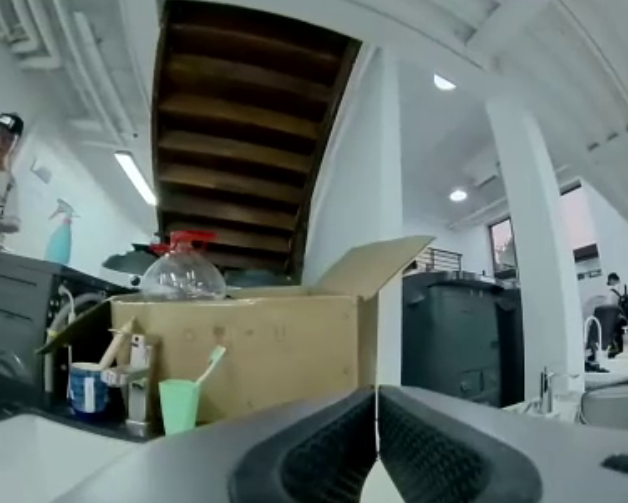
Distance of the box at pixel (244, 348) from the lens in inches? 19.6
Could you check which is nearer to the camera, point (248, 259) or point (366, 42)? point (366, 42)
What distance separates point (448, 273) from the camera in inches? 37.5
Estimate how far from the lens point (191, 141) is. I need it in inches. 72.8
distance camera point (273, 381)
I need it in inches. 19.6
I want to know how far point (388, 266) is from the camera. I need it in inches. 24.7
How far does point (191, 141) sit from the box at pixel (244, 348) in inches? 74.1
